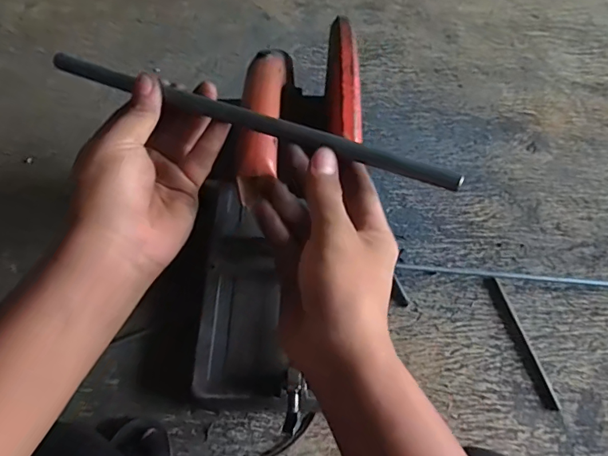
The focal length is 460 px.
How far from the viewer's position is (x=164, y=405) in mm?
747

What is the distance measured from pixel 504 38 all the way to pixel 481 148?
1.330 ft

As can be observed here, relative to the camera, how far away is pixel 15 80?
113.7 centimetres

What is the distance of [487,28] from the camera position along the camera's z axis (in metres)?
1.247

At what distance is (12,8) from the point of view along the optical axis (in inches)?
48.17

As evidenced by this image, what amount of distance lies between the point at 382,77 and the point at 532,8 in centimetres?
53.2

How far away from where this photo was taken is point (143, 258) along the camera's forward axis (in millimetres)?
268

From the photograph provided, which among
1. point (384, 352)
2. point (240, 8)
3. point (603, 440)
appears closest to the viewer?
point (384, 352)

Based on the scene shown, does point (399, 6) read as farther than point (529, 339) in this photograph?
Yes

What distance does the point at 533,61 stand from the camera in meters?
1.178

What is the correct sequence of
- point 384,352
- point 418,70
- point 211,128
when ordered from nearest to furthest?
point 384,352 < point 211,128 < point 418,70

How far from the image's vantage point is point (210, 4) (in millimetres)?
1289

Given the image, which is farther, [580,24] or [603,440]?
[580,24]

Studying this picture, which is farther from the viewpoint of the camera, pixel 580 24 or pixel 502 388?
pixel 580 24

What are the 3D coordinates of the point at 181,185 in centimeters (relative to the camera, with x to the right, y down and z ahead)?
(-7.9, -2.7, 30.2)

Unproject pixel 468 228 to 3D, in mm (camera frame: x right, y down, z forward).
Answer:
(341, 3, 929)

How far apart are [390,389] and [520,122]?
1025 millimetres

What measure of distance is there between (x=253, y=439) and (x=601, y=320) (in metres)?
0.661

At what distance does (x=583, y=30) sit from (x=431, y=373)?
3.564 feet

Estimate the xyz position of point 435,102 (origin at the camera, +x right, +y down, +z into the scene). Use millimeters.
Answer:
(324, -304, 1115)

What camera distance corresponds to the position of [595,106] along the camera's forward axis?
1.099 meters

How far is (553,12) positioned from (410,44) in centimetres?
44.1

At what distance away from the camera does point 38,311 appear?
0.808ft
